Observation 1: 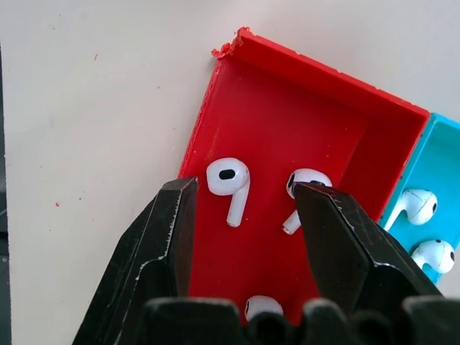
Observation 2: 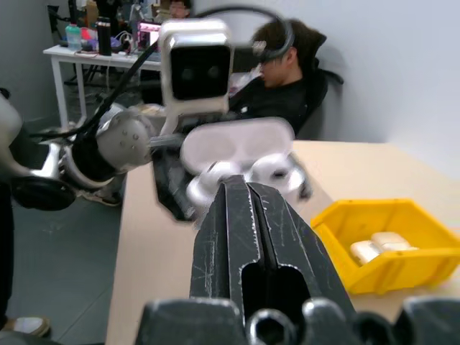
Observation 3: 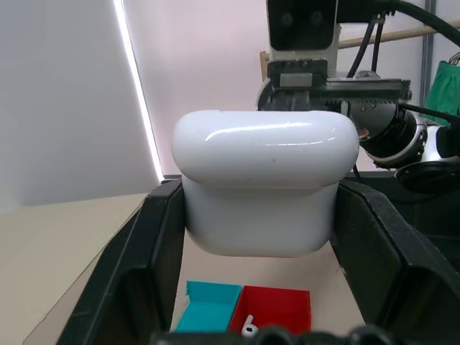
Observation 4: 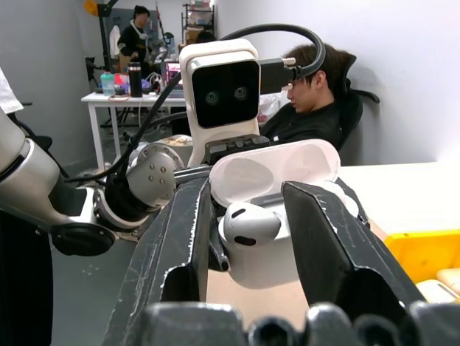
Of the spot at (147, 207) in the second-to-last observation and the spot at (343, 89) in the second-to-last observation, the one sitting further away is the spot at (343, 89) in the second-to-last observation.
